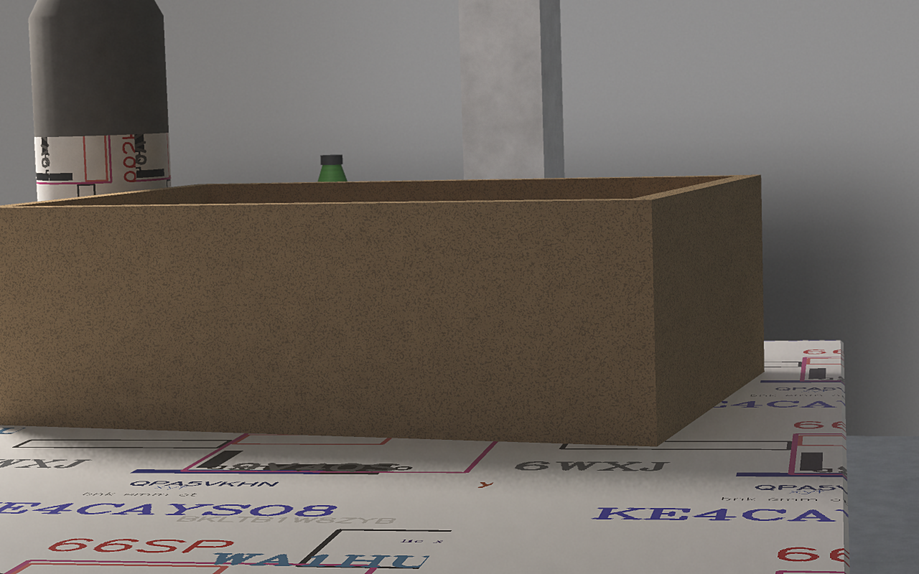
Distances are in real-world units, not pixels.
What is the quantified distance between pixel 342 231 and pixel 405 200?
10.05 inches

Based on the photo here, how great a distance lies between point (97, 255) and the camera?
1048 millimetres

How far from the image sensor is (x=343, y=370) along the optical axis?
1005 millimetres

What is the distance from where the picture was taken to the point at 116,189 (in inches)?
49.74

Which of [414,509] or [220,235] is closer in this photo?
[414,509]

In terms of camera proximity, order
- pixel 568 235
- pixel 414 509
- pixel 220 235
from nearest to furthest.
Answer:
pixel 414 509 < pixel 568 235 < pixel 220 235

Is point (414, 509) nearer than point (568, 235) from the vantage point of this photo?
Yes

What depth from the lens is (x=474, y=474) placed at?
0.895 m

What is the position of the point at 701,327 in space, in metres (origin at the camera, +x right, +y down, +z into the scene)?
(0.128, 0.022, 1.039)

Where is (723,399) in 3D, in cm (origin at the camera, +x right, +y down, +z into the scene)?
(14.6, 6.2, 108.8)

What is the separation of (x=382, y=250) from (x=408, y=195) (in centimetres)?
26.1

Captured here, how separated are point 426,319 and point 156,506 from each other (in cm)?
19.8

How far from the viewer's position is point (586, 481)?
87.2 centimetres

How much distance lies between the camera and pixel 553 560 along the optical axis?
0.725 meters

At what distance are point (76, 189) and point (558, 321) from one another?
0.428 m

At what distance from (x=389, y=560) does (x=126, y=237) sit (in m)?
0.367

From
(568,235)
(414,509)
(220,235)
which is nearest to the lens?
(414,509)

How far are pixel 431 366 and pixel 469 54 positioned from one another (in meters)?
2.039

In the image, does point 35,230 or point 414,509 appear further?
point 35,230

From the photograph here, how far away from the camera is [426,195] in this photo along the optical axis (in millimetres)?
1245

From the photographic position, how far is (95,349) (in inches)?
41.53

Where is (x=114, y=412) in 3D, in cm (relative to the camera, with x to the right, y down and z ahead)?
(-18.6, 6.7, 105.4)

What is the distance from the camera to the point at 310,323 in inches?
39.72
